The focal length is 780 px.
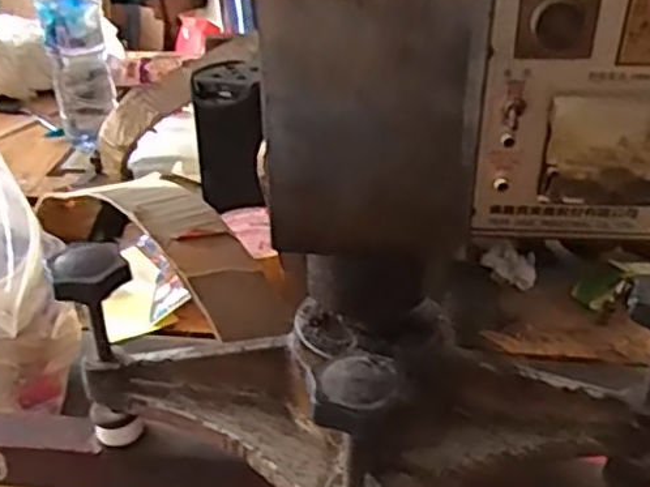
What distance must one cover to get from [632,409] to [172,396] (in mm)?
197

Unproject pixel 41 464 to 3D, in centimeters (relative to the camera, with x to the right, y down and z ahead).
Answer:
(-14.3, 11.1, 37.6)

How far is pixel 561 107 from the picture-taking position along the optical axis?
52.5cm

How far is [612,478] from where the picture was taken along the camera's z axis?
1.125 feet

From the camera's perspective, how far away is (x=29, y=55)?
3.479 ft

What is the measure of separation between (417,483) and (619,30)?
33.3 cm

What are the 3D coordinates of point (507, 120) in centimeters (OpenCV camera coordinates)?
(12.0, -8.0, 53.0)

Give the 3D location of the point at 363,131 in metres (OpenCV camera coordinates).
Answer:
(0.012, -0.035, 0.251)

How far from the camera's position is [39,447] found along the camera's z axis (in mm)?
371

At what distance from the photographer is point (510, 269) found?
2.133 feet

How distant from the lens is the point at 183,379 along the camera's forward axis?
343mm

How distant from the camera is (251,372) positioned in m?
0.334

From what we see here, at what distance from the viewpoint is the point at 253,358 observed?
0.332 m

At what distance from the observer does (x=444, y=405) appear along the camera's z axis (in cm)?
32.1
